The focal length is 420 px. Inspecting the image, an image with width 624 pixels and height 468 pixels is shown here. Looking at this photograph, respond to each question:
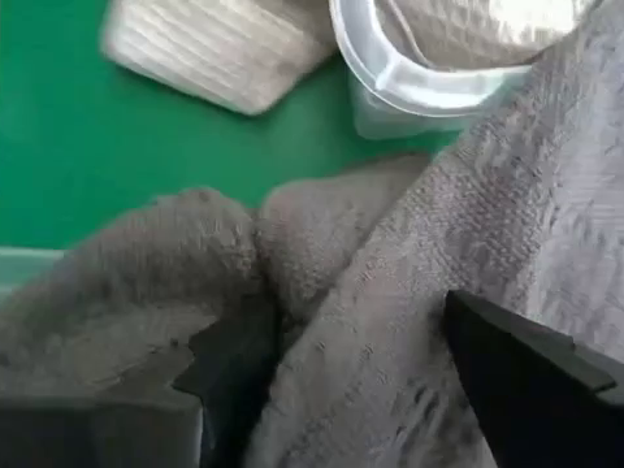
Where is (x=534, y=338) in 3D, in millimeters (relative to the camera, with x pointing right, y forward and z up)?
(41, 75, -19)

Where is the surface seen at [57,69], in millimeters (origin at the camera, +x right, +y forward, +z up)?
(-161, 272, 104)

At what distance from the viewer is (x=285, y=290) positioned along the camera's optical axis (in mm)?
102

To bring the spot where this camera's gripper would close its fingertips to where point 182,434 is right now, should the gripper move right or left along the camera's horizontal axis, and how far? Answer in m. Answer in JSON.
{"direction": "left", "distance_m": 0.031}

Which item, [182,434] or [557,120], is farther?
[557,120]

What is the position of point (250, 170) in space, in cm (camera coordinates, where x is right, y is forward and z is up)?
(-4.0, 27.4, 4.1)

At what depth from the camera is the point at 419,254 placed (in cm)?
10.5

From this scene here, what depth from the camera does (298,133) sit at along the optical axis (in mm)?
274

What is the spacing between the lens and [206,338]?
0.253 ft

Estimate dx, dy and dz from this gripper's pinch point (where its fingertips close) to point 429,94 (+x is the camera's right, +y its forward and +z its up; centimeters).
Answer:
(3.5, 6.7, 7.8)

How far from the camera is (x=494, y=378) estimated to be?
8.3cm

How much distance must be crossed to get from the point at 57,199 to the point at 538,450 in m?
0.293

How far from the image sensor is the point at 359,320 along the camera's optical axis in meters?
0.097

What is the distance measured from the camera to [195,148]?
0.897ft

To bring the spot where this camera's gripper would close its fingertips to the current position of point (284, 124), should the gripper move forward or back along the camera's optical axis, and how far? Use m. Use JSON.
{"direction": "forward", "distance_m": 0.165}

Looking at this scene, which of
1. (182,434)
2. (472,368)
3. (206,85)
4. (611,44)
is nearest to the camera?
(182,434)

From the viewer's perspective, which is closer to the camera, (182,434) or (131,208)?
(182,434)

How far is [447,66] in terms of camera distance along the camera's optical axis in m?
0.176

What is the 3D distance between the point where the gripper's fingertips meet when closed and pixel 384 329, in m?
0.011

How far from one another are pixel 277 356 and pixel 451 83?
135mm

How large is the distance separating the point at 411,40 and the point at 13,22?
0.256m

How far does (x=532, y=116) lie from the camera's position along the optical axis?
0.115 meters

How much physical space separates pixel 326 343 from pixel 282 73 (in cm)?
20.5

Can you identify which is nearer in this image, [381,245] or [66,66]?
[381,245]

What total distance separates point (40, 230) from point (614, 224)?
30.6cm

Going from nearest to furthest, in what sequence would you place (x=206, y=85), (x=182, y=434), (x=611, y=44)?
(x=182, y=434), (x=611, y=44), (x=206, y=85)

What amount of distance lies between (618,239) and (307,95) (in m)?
0.199
